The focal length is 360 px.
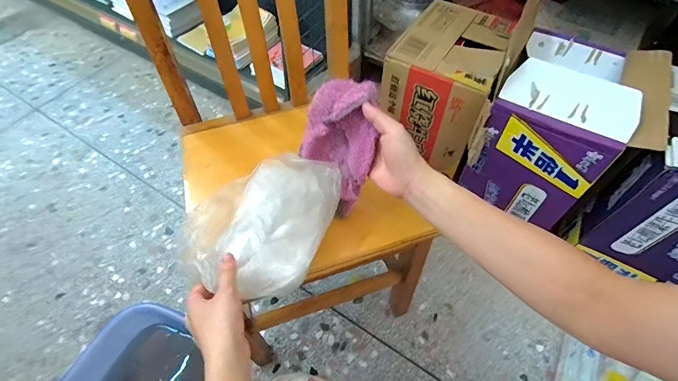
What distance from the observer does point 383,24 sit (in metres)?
1.191

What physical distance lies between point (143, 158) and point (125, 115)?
0.237 meters

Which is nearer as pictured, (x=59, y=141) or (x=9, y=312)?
(x=9, y=312)

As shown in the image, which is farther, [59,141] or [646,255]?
[59,141]

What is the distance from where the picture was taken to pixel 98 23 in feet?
4.609

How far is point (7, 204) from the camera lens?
1079 mm

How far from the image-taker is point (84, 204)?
1061 mm

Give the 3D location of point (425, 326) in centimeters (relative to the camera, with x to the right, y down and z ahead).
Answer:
(20.3, 32.1, 85.3)

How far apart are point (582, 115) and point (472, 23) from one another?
35.2cm

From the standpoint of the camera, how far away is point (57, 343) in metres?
0.845

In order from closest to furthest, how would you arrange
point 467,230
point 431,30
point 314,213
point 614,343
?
point 614,343 → point 467,230 → point 314,213 → point 431,30

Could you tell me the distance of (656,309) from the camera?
289 mm

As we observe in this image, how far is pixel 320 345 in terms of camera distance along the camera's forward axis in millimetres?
830

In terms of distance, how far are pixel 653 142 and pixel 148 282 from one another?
1.108 m

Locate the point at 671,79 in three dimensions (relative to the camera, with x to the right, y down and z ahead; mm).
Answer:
(638, -212, 694)

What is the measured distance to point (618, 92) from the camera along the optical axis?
0.613 m

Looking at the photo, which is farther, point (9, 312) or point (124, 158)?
point (124, 158)

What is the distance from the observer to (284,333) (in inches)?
33.27

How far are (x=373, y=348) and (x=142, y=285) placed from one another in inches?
23.65

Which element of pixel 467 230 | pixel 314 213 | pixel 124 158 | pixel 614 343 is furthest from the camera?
pixel 124 158

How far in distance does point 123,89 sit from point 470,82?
124.5cm

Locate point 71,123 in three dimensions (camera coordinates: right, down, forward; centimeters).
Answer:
(-93.6, -23.5, 126.4)

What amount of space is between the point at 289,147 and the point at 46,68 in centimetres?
140.9
